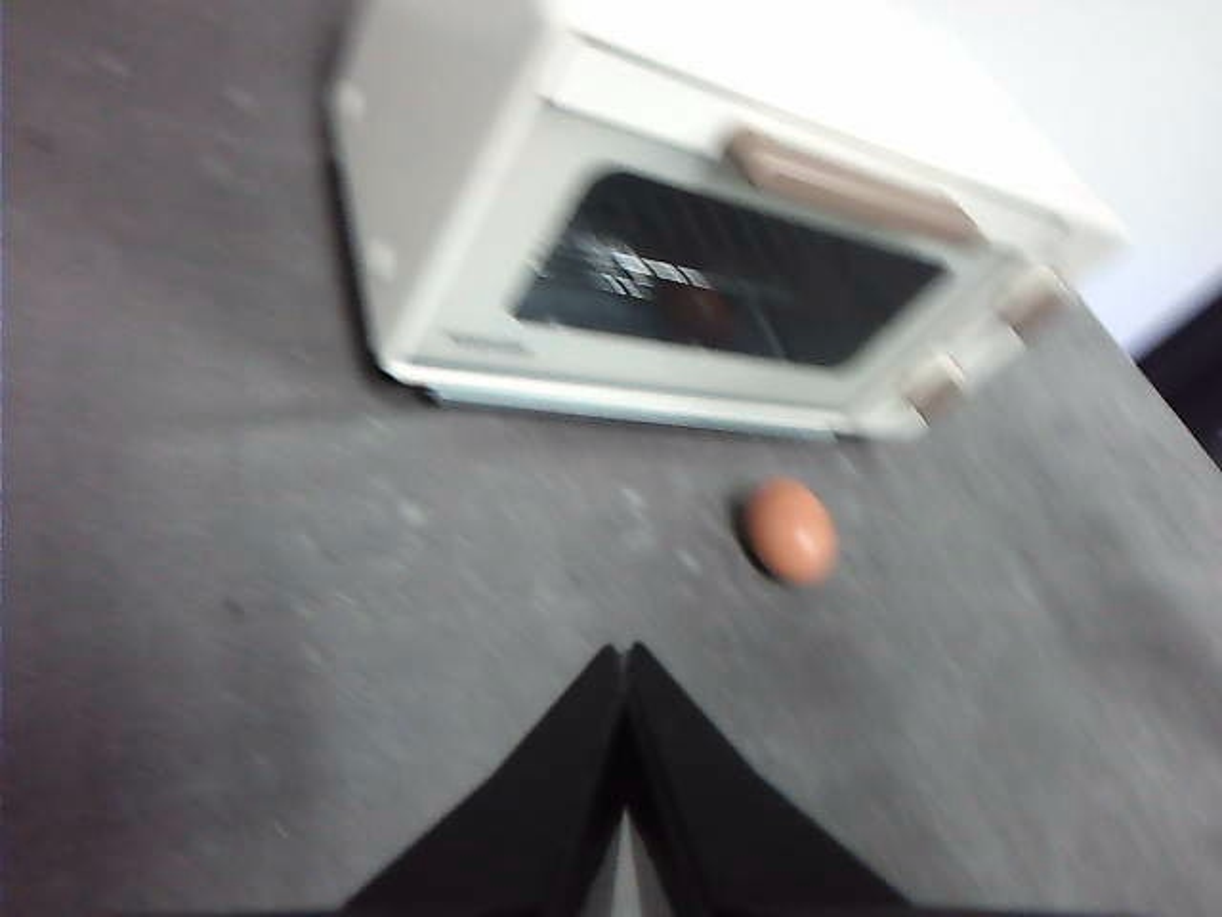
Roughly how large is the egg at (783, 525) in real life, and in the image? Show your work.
Physical span ≈ 6.3 cm
Edge pixels: (762, 482), (812, 583)
Apparent span = √((812 - 762)² + (583 - 482)²) = 113 px
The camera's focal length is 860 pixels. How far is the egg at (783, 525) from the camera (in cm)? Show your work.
Depth = focal length × physical span / apparent span = 860 × 6.3 / 113 = 47.9 cm
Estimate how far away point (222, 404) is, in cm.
36.7
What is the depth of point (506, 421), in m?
0.446
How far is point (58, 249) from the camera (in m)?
0.374
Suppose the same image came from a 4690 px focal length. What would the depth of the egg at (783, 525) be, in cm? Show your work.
Depth = focal length × physical span / apparent span = 4690 × 6.3 / 113 = 261.5 cm
